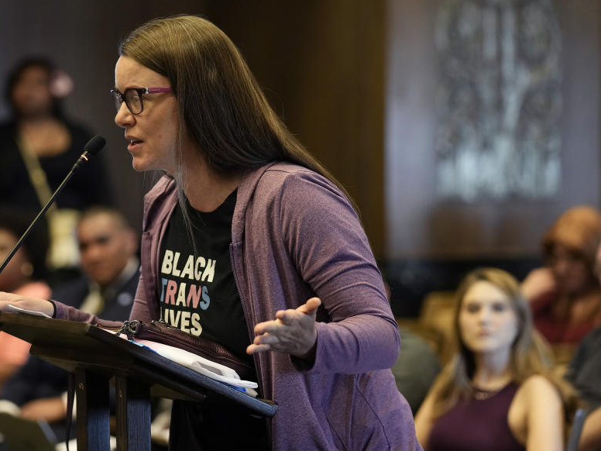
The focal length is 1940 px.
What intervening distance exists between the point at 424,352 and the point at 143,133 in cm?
301

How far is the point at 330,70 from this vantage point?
11.0 meters

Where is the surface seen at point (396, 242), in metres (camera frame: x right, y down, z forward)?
(0.52, 0.09, 10.61)

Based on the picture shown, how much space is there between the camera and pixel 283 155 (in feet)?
11.5

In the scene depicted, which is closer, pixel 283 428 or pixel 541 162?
pixel 283 428

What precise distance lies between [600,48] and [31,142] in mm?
3367

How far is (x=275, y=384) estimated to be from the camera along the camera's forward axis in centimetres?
326

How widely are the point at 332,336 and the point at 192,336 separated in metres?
0.52

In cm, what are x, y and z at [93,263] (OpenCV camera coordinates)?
(-87, 16, 812)

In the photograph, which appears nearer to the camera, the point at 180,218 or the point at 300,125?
the point at 180,218

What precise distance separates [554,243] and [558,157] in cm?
298

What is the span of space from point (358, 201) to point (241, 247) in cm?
740

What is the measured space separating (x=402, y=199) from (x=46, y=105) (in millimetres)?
2037

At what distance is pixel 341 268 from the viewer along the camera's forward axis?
3.15 meters

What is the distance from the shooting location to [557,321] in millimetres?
8312

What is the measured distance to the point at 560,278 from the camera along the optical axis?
826 centimetres

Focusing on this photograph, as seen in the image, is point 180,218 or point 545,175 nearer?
point 180,218

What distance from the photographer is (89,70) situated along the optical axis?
41.5 feet

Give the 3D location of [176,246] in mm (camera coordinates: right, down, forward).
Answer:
(-236, 41, 3702)

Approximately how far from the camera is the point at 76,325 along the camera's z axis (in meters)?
2.83

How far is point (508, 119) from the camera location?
437 inches
